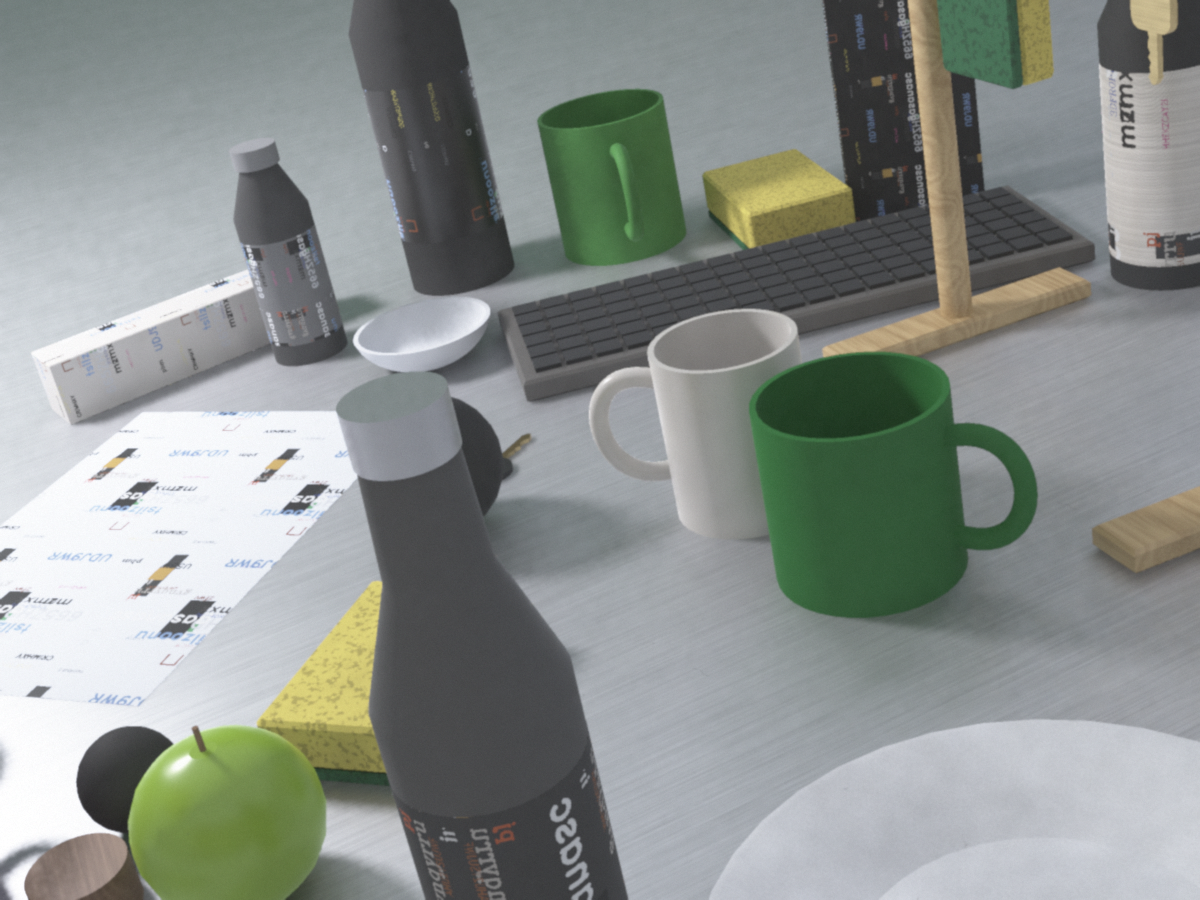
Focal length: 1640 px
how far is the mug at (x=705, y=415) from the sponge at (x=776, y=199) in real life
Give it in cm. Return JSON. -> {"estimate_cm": 38.9}
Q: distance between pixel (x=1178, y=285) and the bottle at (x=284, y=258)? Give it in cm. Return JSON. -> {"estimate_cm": 55.3}
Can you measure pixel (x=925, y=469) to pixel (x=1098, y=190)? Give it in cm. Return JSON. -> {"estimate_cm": 50.5}
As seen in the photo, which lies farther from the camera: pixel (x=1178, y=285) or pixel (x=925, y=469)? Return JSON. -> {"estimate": "pixel (x=1178, y=285)"}
